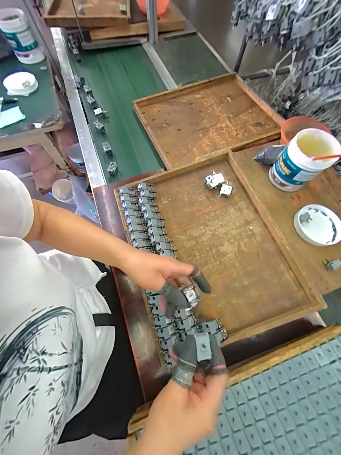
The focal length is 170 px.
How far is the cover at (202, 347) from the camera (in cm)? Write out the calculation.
Endpoints: (201, 332), (204, 360)
Physical span ≈ 4.0 cm
Span in pixels = sqrt((204 - 201)^2 + (360 - 332)^2) = 28 px
Distance = focal length * physical span / span in pixels = 170 * 4.0 / 28 = 24.3 cm
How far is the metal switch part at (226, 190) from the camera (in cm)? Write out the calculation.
Endpoints: (227, 182), (227, 197)
Physical span ≈ 4.7 cm
Span in pixels = 197 - 182 = 15 px
Distance = focal length * physical span / span in pixels = 170 * 4.7 / 15 = 53.3 cm
